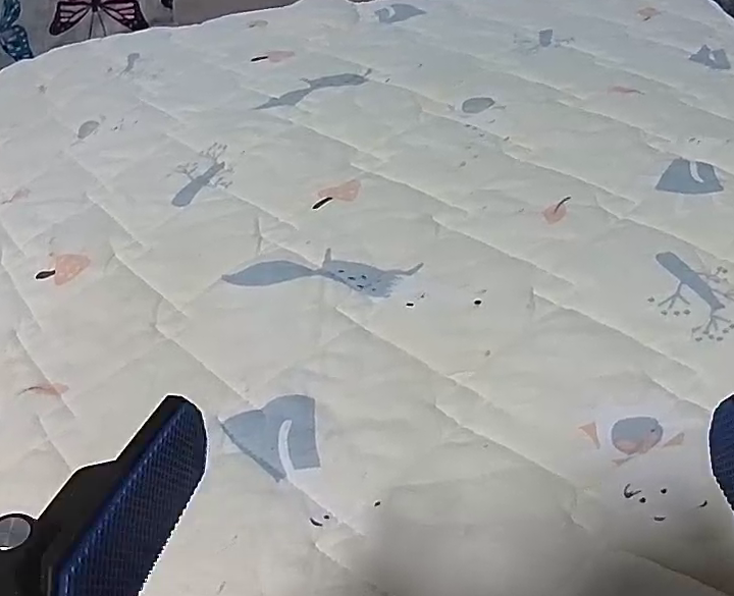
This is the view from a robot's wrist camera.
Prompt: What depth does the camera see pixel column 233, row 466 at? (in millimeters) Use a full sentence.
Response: The estimated depth of pixel column 233, row 466 from the camera is 257 mm.

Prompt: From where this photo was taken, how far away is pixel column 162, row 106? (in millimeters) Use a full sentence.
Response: By my estimate, pixel column 162, row 106 is 477 mm from the camera.

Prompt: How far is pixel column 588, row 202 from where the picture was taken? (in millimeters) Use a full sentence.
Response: Pixel column 588, row 202 lies at roughly 342 mm from the camera.

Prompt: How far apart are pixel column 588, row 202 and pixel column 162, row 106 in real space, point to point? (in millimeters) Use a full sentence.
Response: The distance from pixel column 588, row 202 to pixel column 162, row 106 is 340 mm.

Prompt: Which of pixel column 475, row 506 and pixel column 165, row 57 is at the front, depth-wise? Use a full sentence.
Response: In the depth comparison of pixel column 475, row 506 and pixel column 165, row 57, the closer one is pixel column 475, row 506.

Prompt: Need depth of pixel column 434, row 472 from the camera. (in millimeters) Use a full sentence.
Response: Looking through the camera, pixel column 434, row 472 is about 244 mm away.

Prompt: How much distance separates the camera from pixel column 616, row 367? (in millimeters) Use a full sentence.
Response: The distance between the lens and pixel column 616, row 367 is 265 mm.

